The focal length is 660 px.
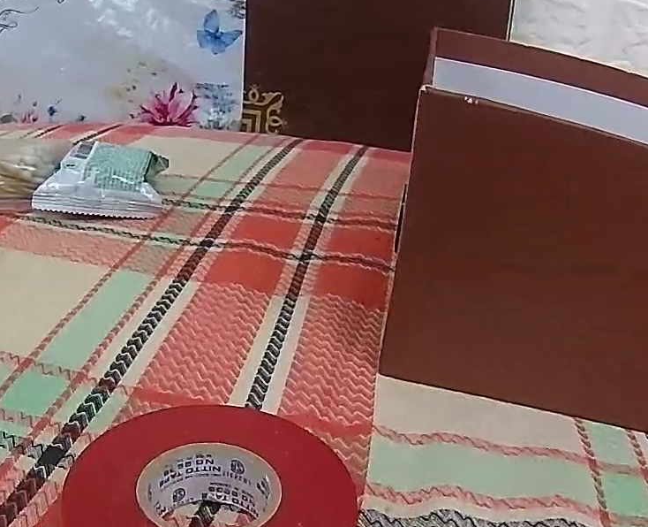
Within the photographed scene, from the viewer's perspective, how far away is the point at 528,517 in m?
0.171

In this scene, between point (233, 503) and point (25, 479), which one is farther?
point (25, 479)

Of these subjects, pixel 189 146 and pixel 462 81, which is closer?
pixel 462 81

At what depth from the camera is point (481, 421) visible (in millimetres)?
215

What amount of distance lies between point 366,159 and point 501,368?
0.876 feet

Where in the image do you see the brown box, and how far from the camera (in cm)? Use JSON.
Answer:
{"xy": [623, 320], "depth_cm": 20.5}

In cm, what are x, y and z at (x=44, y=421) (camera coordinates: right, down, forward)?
(-8.7, 4.7, 18.5)

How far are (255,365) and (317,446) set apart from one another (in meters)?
0.088

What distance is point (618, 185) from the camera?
7.28 inches

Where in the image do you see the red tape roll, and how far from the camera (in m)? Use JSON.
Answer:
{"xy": [213, 523], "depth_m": 0.133}

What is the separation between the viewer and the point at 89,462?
13.5cm

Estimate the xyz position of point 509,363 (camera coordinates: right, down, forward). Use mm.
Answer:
(66, 33, 221)

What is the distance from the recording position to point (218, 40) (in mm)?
520

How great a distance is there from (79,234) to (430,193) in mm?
199

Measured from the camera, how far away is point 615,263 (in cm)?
19.7

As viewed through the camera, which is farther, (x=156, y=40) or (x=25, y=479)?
(x=156, y=40)

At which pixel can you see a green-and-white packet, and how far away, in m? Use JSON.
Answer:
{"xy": [102, 179], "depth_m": 0.341}

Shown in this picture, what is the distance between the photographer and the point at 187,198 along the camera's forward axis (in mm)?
379

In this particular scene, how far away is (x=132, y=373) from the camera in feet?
0.707

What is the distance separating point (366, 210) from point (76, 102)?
328 millimetres
